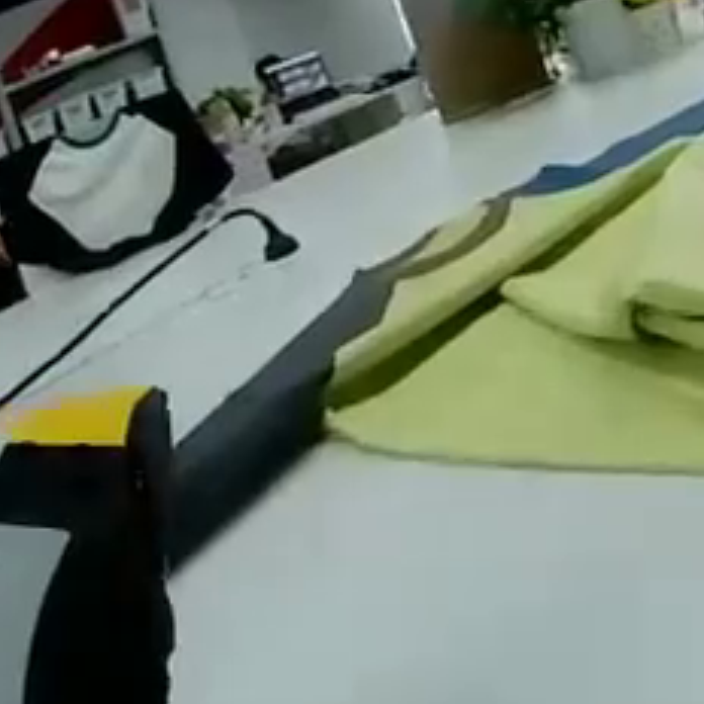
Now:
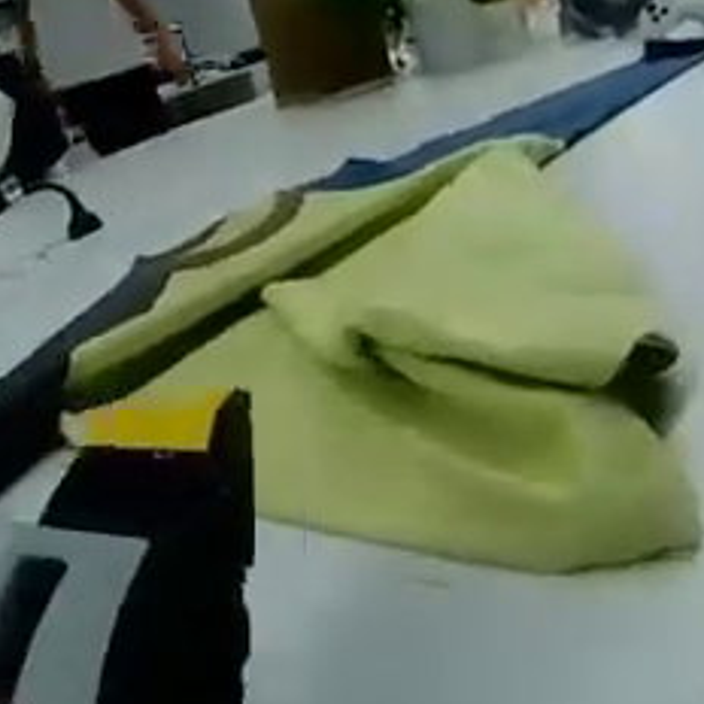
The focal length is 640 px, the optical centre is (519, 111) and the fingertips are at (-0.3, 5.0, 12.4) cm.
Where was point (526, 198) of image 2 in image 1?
out of view
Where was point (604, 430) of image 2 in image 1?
out of view
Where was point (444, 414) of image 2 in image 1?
[703, 365]
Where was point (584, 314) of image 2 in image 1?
out of view
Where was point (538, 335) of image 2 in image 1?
out of view
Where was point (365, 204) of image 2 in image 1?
[578, 205]
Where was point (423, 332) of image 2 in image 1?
[690, 296]
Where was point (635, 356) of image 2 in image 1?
out of view
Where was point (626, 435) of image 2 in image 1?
out of view
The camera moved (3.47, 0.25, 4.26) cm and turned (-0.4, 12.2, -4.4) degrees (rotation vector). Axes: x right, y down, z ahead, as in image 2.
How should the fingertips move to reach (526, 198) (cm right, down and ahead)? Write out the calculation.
Match in image 1: out of view, so can't triangulate
Estimated depth ≈ 28.1 cm
Right of the camera = (x − centre x) × depth / focal length = (526 − 519) × 28.1 / 640 = 0.3 cm
Down from the camera = (y − centre y) × depth / focal length = (198 − 111) × 28.1 / 640 = 3.8 cm
From the fingertips = (right, down, depth) − fingertips = (0.3, 3.8, 28.1) − (-0.3, 5.0, 12.4) = (0.6, -1.2, 15.7) cm
Between the fingers? no
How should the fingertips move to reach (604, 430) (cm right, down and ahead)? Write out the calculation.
Match in image 1: out of view, so can't triangulate
Estimated depth ≈ 13.7 cm
Right of the camera ≈ 2.0 cm
Down from the camera ≈ 7.5 cm
From the fingertips = (right, down, depth) − fingertips = (2.0, 7.5, 13.7) − (-0.3, 5.0, 12.4) = (2.3, 2.5, 1.3) cm
Between the fingers? no
